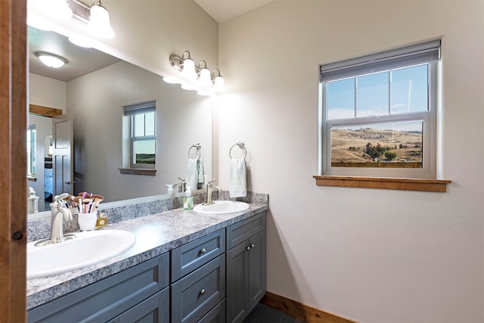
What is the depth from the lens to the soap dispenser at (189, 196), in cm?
187.2
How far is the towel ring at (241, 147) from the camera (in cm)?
217.8
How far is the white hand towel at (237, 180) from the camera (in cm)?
208.0
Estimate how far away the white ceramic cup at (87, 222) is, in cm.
122.9
